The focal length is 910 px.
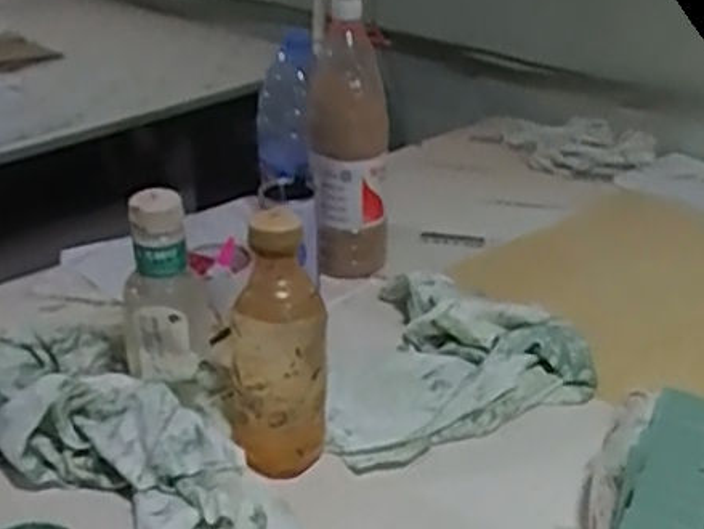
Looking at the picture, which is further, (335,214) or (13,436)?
(335,214)

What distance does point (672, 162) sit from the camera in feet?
4.244

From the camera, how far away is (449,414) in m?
0.773

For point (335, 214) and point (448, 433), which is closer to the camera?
point (448, 433)

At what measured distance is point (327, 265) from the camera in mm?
1070

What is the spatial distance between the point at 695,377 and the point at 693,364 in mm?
15

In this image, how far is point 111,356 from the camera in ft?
2.823

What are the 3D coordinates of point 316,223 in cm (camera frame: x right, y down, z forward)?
(-4.0, -4.7, 105.2)

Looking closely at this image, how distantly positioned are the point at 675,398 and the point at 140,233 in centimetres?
40.9

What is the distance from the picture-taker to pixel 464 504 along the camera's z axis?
0.746 meters

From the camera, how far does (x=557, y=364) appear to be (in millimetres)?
821

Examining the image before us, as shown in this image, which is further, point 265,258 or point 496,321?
point 496,321

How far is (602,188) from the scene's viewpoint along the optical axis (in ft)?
4.373

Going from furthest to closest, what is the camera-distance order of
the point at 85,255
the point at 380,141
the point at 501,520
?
the point at 85,255 → the point at 380,141 → the point at 501,520

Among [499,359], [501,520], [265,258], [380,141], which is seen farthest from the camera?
[380,141]

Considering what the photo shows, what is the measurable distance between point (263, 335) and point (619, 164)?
82.2 cm

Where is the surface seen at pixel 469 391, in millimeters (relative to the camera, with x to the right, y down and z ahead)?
(101, 110, 784)

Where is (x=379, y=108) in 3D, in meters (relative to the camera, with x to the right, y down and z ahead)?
(0.030, -0.170, 0.998)

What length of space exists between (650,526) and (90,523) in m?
0.431

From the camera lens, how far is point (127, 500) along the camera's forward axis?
70.7 centimetres

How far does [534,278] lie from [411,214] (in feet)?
0.600

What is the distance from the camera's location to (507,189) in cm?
131.6

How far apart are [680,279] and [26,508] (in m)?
0.681
